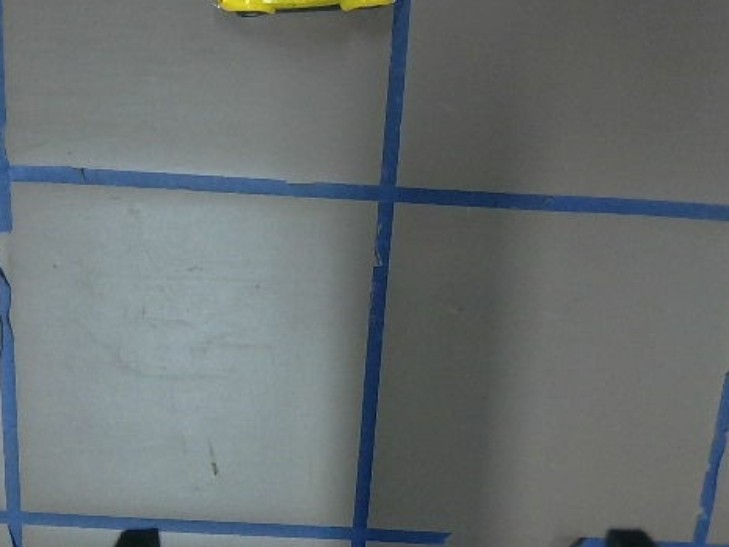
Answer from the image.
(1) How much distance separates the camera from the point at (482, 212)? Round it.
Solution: 18 inches
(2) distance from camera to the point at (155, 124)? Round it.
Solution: 17 inches
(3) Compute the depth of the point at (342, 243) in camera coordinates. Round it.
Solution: 18 inches
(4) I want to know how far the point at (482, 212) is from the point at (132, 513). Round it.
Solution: 12 inches
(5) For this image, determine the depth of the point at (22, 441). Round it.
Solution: 19 inches
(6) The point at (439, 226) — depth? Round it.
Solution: 18 inches
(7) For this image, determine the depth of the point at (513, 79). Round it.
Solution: 18 inches
